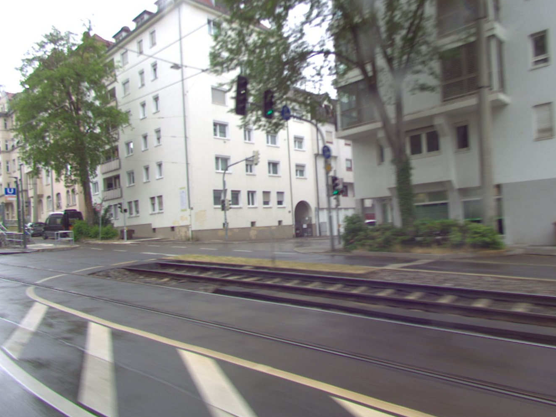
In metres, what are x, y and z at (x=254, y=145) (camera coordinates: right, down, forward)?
(-2.01, -5.42, 37.27)

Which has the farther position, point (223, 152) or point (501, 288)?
point (223, 152)

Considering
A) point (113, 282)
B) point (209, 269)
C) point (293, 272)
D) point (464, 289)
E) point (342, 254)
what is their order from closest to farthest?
point (464, 289) < point (113, 282) < point (293, 272) < point (209, 269) < point (342, 254)

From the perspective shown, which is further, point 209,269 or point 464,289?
point 209,269

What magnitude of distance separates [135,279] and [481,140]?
1435 cm

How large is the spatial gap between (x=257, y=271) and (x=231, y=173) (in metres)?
24.4

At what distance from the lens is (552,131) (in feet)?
50.4

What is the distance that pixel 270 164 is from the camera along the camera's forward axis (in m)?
38.8

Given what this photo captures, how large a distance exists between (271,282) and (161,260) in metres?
6.33

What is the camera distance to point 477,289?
7512 mm

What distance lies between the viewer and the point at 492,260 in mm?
12784

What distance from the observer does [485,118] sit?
14414 millimetres

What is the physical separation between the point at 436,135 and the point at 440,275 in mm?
14236

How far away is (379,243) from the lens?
51.6 ft

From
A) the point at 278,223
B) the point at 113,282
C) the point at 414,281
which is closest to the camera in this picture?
the point at 414,281

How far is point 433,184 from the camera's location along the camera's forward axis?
18.7 metres

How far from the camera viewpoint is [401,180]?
1588 cm

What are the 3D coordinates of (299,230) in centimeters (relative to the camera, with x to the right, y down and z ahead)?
(226, 216, 4262)

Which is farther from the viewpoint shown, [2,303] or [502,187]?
[502,187]

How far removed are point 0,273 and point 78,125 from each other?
26.3m

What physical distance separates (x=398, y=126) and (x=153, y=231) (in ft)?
87.4

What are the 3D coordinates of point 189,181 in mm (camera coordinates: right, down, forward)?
(-6838, -1992, 32741)

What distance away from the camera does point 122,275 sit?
12.3 metres
